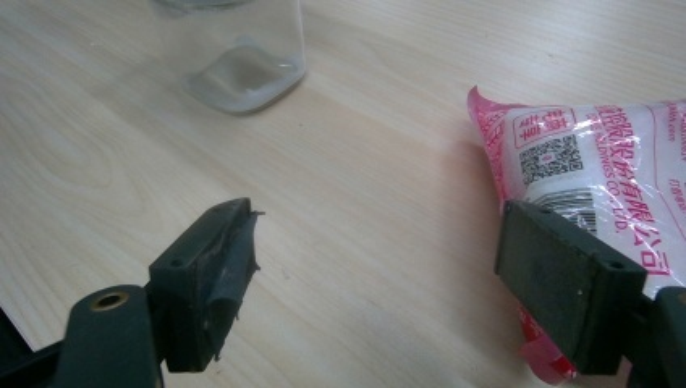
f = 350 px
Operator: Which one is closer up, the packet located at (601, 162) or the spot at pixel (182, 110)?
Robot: the packet located at (601, 162)
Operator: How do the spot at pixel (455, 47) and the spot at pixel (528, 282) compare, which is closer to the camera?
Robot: the spot at pixel (528, 282)
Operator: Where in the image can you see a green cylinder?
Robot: not in view
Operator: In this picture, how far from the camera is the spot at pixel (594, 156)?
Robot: 124 millimeters
